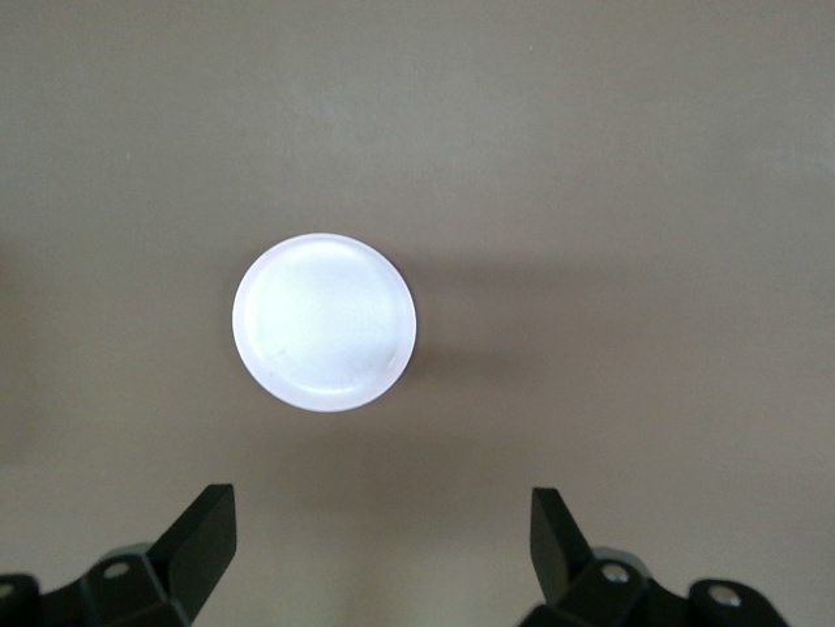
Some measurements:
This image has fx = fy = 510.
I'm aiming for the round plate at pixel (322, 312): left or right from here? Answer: Left.
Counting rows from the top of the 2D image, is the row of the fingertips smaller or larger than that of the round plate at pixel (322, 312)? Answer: Larger.
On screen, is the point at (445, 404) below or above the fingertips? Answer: Above.
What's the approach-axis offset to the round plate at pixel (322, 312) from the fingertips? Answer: About 36.3 centimetres.
